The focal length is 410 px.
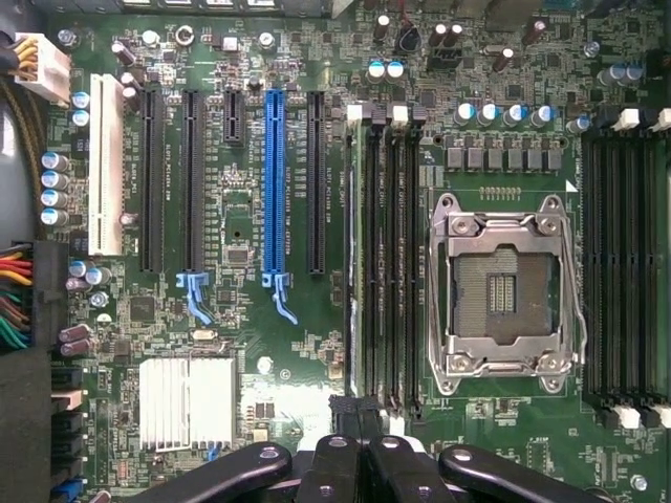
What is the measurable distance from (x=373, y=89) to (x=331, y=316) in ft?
0.39

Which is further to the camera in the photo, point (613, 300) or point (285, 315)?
point (613, 300)

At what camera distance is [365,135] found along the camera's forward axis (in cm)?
21.1

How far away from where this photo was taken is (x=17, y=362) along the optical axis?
16.4 cm

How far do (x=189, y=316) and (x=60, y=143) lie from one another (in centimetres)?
11.0

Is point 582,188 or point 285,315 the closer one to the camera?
point 285,315

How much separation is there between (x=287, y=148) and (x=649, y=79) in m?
0.20

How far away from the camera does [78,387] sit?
20.6 cm

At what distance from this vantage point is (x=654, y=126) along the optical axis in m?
0.21

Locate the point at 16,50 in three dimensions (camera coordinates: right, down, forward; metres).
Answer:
(-0.138, -0.089, 0.177)

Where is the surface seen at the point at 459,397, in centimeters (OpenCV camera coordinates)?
(6.5, 7.4, 21.4)

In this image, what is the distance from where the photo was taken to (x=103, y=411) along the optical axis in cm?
20.7

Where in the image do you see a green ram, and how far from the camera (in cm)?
(369, 263), 21.0 cm

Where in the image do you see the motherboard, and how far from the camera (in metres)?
[314, 345], 0.211 metres

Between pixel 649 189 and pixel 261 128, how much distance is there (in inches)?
8.14

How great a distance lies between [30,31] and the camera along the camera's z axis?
20.3cm

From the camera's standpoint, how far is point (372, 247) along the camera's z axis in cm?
21.1

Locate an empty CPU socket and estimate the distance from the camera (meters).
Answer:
(502, 294), 0.212 meters

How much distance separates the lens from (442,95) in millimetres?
216
